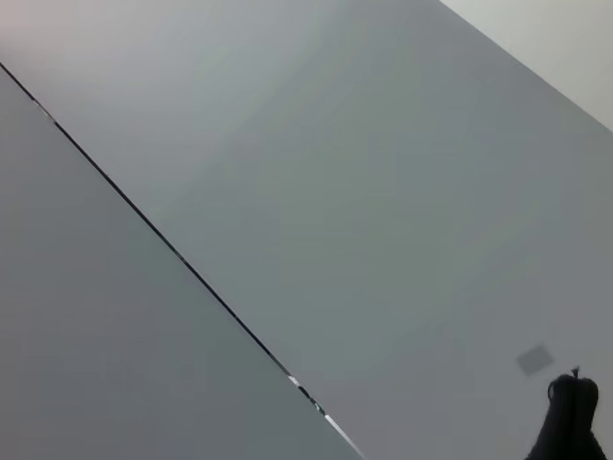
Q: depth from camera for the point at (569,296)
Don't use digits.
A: Twenty-nine inches
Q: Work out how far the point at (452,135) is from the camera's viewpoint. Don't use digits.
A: Thirty inches
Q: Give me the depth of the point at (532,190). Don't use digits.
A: Twenty-nine inches
